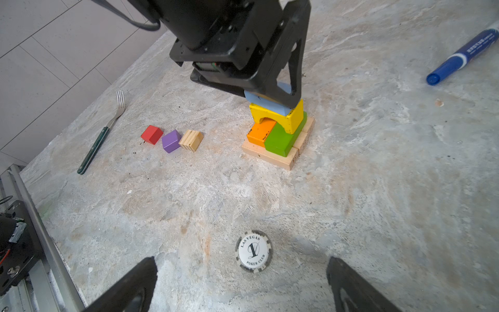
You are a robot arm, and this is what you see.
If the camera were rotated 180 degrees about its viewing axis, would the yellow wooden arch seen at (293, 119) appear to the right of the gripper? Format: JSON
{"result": "no"}
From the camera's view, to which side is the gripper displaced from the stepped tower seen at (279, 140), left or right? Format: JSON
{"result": "left"}
